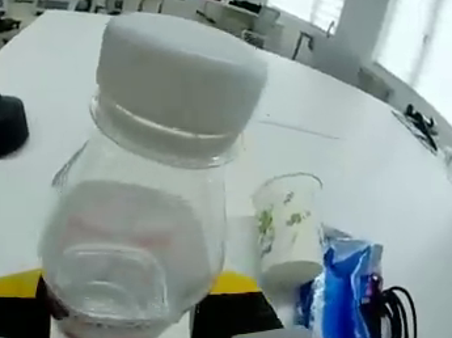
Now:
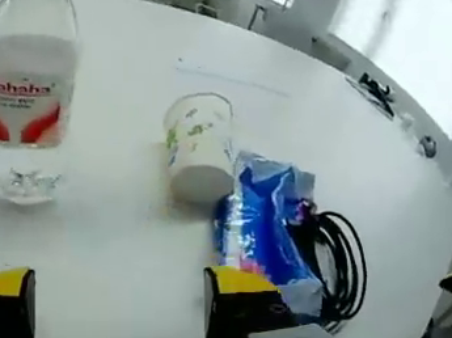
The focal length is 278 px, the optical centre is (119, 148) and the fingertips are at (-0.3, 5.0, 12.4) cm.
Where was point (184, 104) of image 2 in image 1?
[278, 184]
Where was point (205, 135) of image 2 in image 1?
[304, 225]
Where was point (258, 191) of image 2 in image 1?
[337, 272]
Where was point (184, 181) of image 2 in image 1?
[279, 270]
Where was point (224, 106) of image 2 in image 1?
[316, 185]
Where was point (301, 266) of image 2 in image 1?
out of view
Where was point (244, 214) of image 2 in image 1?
[324, 296]
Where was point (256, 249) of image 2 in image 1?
[333, 333]
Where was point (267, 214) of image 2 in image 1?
[345, 296]
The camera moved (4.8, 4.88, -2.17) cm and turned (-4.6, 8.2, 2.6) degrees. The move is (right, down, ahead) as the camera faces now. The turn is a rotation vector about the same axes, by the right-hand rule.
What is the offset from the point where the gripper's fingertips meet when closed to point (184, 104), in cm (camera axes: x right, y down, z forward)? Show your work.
In image 1: (278, 184)
Lens distortion: too large to triangulate
Depth by eye ≈ 25.2 cm
Right of the camera ≈ 6.0 cm
Down from the camera ≈ -4.1 cm
From the fingertips = (right, down, depth) - fingertips = (6.0, -4.1, 25.2) - (-0.3, 5.0, 12.4) = (6.3, -9.1, 12.8) cm
Between the fingers? no
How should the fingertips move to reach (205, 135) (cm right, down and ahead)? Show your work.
In image 1: (304, 225)
Lens distortion: too large to triangulate
Depth by eye ≈ 21.7 cm
Right of the camera ≈ 7.0 cm
Down from the camera ≈ -1.0 cm
From the fingertips = (right, down, depth) - fingertips = (7.0, -1.0, 21.7) - (-0.3, 5.0, 12.4) = (7.3, -6.0, 9.3) cm
Between the fingers? no
